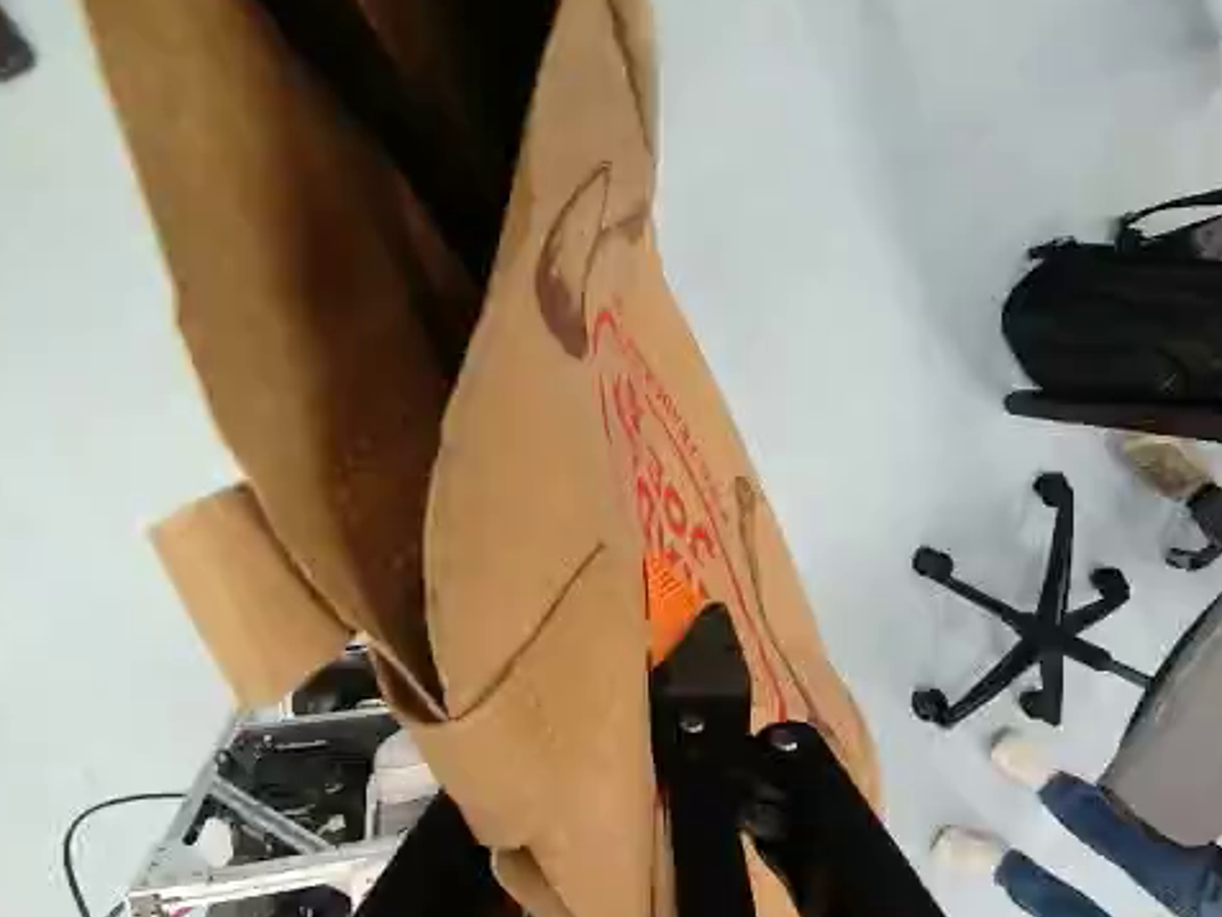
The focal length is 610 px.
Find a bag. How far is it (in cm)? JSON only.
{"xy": [1102, 326], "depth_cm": 124.8}
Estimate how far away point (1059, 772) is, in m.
1.708
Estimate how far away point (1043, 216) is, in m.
1.354
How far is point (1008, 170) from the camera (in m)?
1.300
